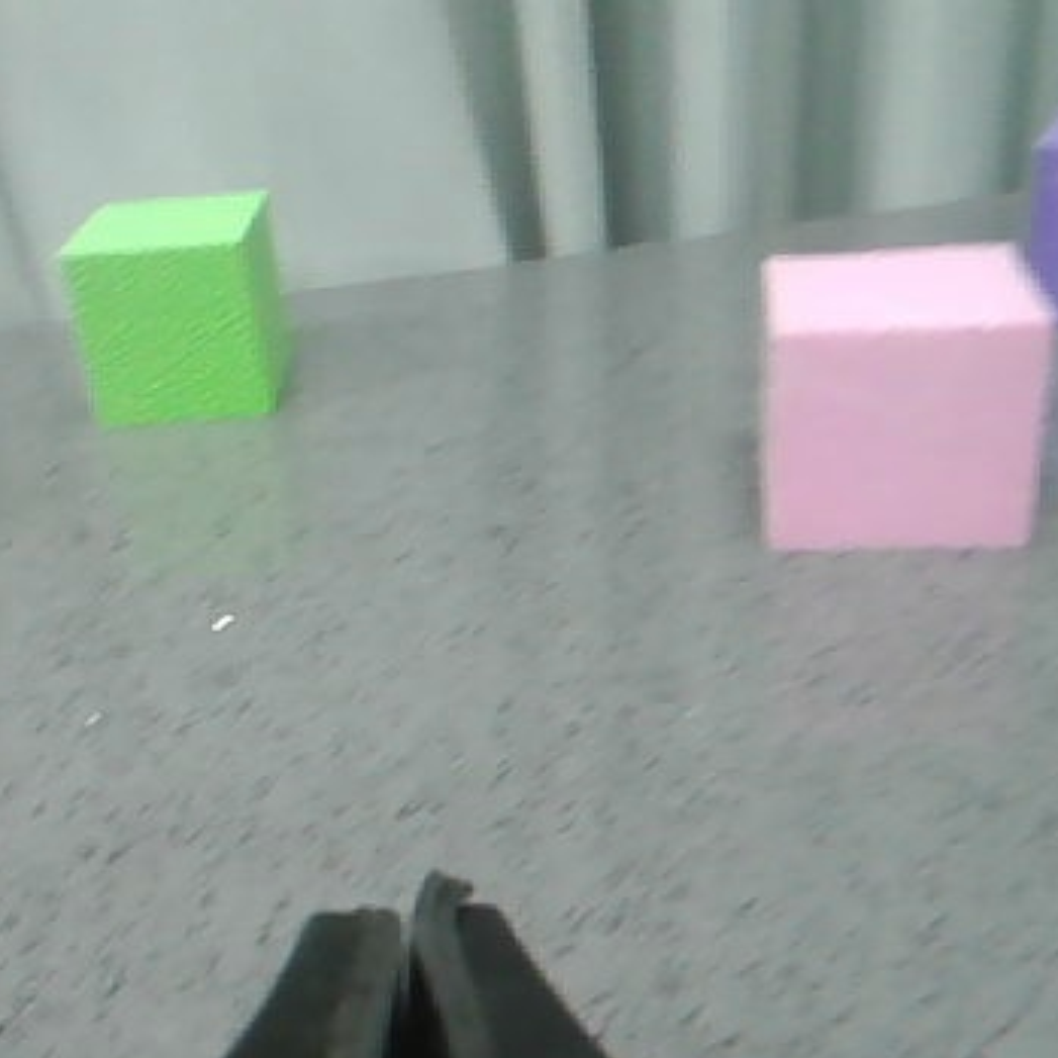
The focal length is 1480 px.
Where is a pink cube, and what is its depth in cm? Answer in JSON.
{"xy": [907, 356], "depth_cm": 34.8}
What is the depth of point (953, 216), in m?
0.617
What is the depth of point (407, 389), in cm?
50.7
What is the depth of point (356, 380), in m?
0.520
